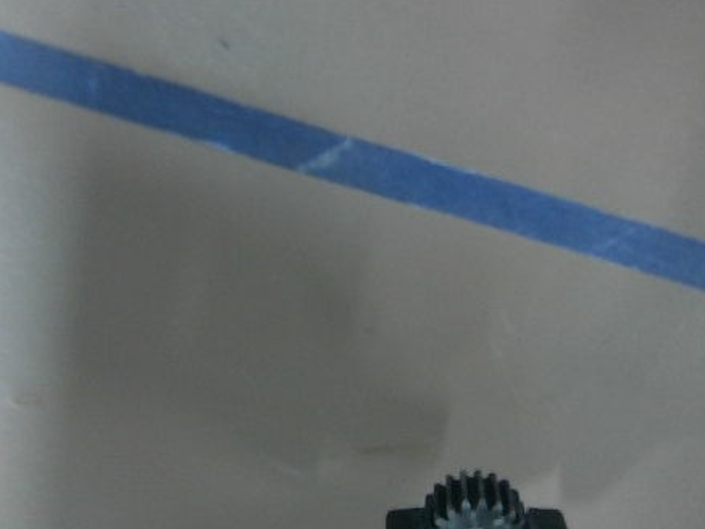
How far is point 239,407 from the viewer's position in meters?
0.17

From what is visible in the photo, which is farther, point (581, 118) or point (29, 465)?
point (29, 465)

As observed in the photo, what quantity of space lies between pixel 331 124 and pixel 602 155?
0.06 metres

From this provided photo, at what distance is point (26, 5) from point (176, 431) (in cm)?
9.5

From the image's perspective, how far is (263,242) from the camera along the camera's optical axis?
162mm

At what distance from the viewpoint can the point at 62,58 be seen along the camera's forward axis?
0.507 ft

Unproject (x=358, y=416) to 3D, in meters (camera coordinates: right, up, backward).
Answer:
(0.001, -0.035, -0.171)

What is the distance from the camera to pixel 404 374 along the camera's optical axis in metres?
0.17

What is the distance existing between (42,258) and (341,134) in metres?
0.07

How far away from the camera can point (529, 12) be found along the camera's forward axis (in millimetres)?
143

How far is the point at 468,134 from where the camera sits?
0.496ft

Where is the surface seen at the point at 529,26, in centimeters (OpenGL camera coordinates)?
(3.4, 4.6, -14.4)

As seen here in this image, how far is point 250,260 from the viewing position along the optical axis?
6.42 inches

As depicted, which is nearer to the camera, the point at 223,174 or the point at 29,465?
the point at 223,174

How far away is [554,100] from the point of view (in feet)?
0.48

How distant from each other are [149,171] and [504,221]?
74mm

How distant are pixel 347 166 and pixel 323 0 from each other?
32 millimetres

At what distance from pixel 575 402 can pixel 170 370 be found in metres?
0.09

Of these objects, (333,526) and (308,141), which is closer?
(308,141)

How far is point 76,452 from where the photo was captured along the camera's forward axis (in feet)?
0.59

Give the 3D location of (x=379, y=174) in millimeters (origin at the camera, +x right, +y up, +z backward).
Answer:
(6, 18, -155)
